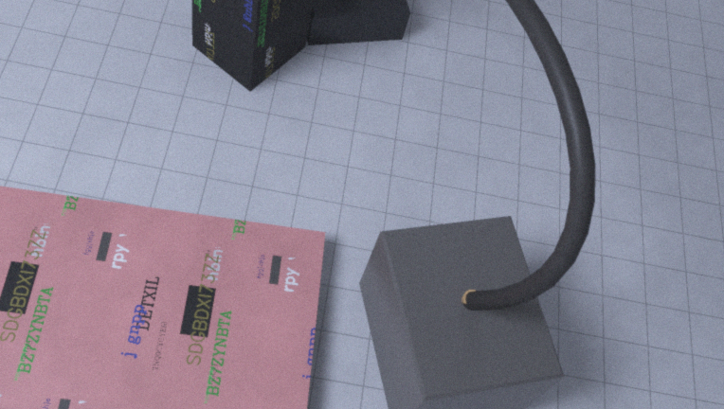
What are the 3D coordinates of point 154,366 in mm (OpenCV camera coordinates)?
(-140, 110, 562)

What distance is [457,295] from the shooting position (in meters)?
0.548

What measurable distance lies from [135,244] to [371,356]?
19.0 cm

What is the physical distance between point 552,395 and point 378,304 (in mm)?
152

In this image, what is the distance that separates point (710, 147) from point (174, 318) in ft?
1.653

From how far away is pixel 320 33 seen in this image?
2.407 ft

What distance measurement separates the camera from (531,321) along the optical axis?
548mm

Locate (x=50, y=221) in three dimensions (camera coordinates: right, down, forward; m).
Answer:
(-0.225, 0.012, 0.601)

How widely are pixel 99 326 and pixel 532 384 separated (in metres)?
0.292

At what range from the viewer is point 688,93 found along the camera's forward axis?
796 mm

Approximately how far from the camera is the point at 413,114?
2.394 feet

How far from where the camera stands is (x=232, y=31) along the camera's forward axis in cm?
66.6

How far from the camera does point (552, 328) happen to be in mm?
651

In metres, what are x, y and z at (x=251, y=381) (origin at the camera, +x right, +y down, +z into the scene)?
(-0.075, 0.121, 0.568)

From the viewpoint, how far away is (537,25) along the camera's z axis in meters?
0.441

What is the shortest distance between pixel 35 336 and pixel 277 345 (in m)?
0.162

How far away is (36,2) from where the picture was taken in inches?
28.36

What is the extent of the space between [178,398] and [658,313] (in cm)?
38.1
